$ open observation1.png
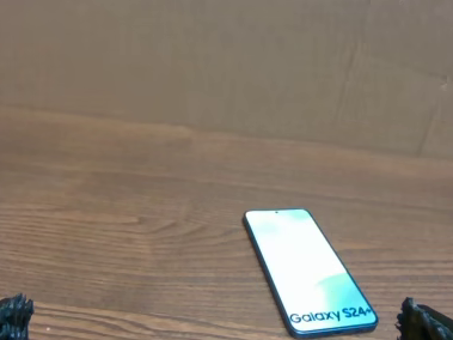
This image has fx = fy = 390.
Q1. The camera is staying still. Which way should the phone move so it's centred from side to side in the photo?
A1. left

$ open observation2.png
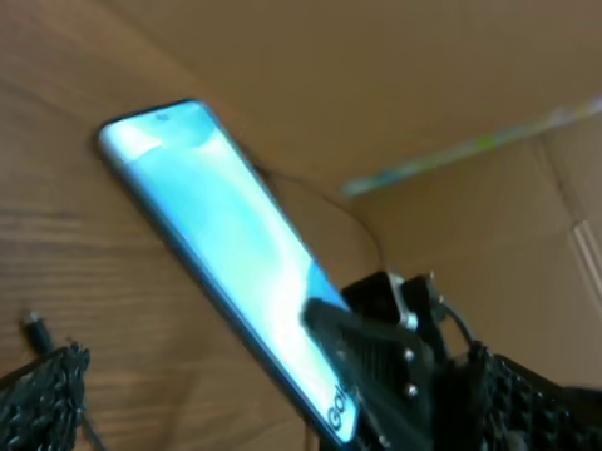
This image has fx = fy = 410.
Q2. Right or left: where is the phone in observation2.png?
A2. left

